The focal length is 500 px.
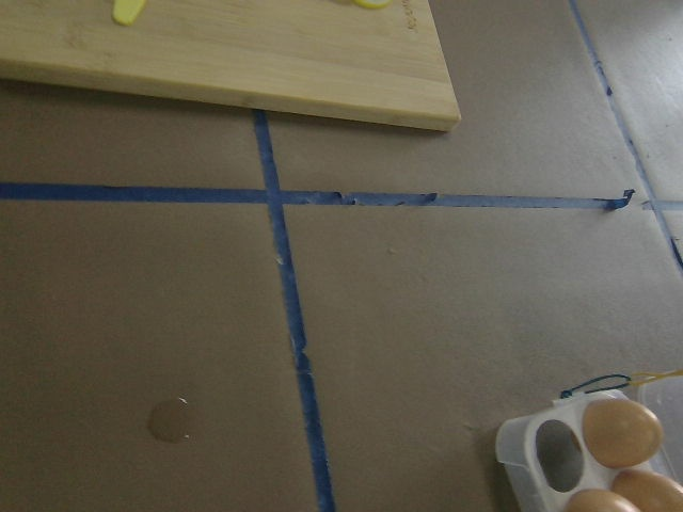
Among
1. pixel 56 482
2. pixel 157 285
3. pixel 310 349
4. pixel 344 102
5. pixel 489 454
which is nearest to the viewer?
pixel 56 482

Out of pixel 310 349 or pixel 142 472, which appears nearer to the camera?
pixel 142 472

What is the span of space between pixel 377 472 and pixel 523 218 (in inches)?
9.55

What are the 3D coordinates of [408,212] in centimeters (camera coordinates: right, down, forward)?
(5.0, -3.5, 37.3)

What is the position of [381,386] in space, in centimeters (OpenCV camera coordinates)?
(2.5, 8.1, 31.6)

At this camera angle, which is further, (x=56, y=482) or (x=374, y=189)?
(x=374, y=189)

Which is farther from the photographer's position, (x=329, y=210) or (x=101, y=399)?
(x=329, y=210)

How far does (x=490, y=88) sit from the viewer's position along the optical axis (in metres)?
0.462

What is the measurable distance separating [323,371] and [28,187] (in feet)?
0.651

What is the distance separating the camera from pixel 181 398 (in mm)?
268

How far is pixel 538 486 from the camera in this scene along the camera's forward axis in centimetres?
29.4

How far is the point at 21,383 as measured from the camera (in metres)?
0.243

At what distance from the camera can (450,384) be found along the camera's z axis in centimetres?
33.5

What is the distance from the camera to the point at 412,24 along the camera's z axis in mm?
421

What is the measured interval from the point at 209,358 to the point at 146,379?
0.113 feet

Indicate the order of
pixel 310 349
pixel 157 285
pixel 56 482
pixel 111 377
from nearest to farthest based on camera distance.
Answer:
1. pixel 56 482
2. pixel 111 377
3. pixel 157 285
4. pixel 310 349

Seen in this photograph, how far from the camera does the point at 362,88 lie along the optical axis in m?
0.374

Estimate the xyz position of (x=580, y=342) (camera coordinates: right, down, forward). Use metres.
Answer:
(0.189, 0.067, 0.395)

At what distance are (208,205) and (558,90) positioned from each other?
0.385m

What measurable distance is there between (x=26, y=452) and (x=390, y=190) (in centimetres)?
27.3

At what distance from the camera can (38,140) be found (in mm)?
285

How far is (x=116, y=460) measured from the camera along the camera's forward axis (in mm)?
247

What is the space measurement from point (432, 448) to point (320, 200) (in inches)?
7.07
